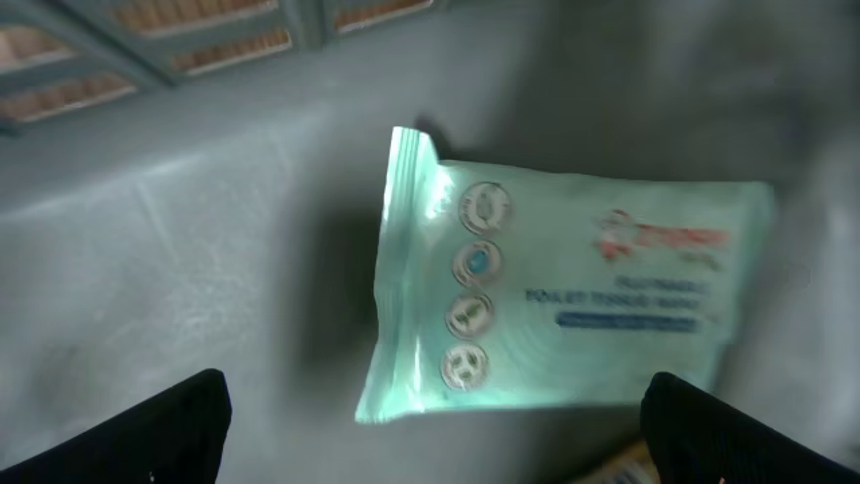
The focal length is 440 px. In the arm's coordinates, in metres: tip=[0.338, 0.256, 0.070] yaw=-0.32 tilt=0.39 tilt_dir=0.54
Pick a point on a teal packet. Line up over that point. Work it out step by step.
Teal packet: at (559, 283)
Spot straight below the gripper: (398, 334)
Error right in the picture ≈ 0.050 m
Error up in the picture ≈ 0.015 m
Picture right, in the arm's axes = (cos(yaw), sin(yaw)) = (cos(-0.32), sin(-0.32)) = (0.949, -0.315)
Picture up, in the arm's axes = (-sin(yaw), cos(yaw)) = (0.315, 0.949)
Move = error right · picture right + error up · picture up = 0.050 · (0.949, -0.315) + 0.015 · (0.315, 0.949) = (0.052, -0.002) m
Goal = tip + move = (0.338, 0.256) + (0.052, -0.002) = (0.390, 0.254) m
Length of the move = √(0.052² + (-0.002)²) = 0.052 m
Already lined up (within 0.02 m)? 0.052 ≥ 0.02, so no
